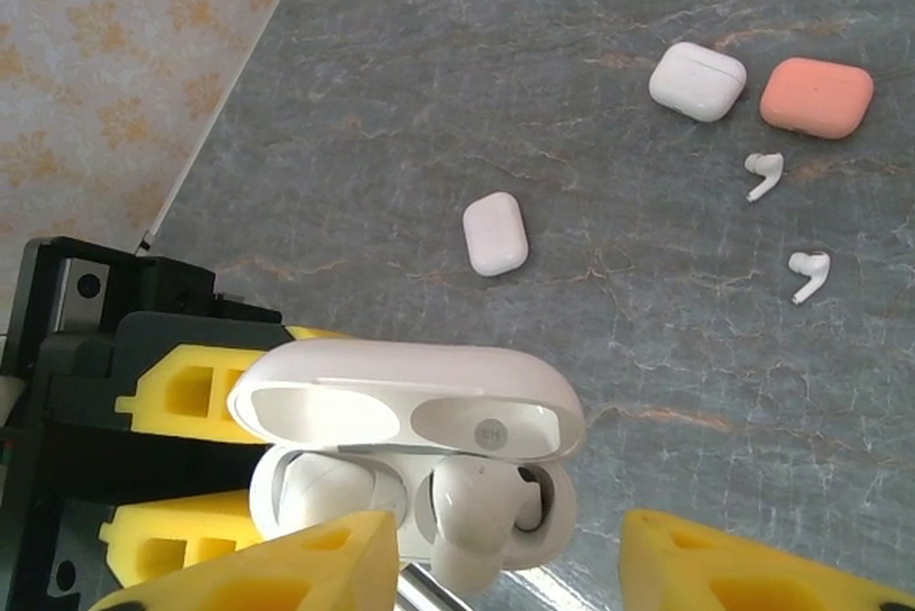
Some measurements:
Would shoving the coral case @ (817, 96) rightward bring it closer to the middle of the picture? No.
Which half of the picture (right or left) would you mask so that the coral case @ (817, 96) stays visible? Left.
